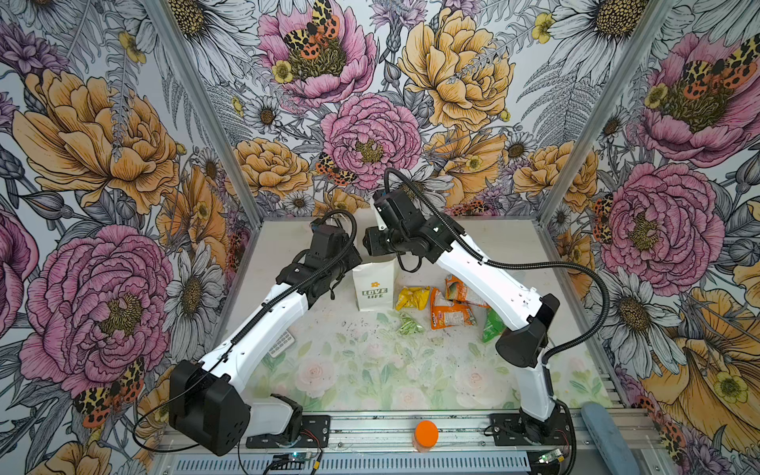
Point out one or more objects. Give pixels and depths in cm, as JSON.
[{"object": "small green candy wrapper", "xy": [408, 327], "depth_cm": 89.6}, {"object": "white calculator", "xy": [286, 339], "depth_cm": 89.6}, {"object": "yellow snack packet", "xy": [418, 297], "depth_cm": 90.7}]
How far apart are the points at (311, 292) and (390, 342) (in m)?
0.429
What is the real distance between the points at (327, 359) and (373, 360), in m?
0.133
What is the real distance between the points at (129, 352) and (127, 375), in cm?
4.7
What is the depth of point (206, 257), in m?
0.933
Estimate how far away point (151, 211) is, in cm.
71.6
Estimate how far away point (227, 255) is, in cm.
105.6
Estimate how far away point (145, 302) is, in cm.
70.4
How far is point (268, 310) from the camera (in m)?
0.493
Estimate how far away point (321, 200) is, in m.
1.215
